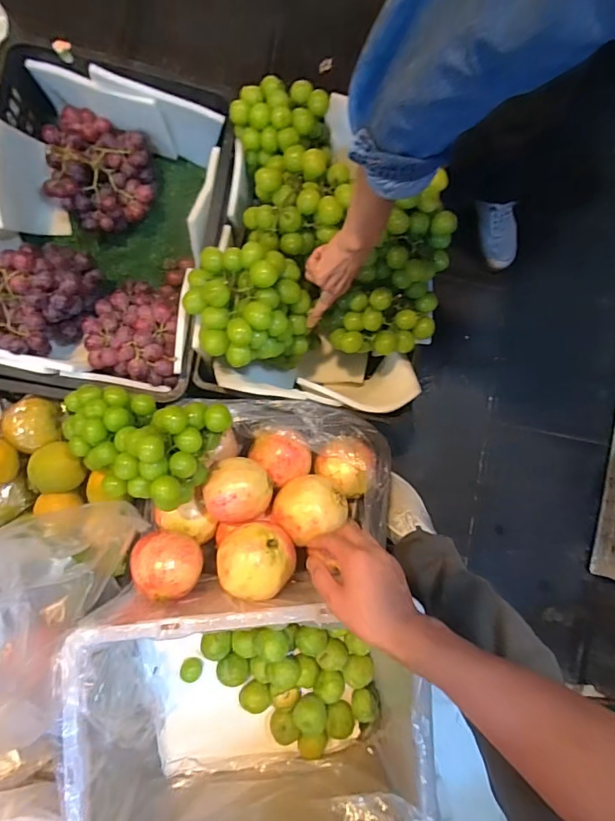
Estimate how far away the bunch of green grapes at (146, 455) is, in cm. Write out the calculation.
Endpoints: (64, 400), (231, 428)
Real size ≈ 20.5 cm
Size in the image = √((231 − 64)² + (428 − 400)²) = 169 px
Focal length ≈ 460 px
Distance from the camera = focal length × real size ÷ size in the image = 460 × 20.5 ÷ 169 = 55.8 cm
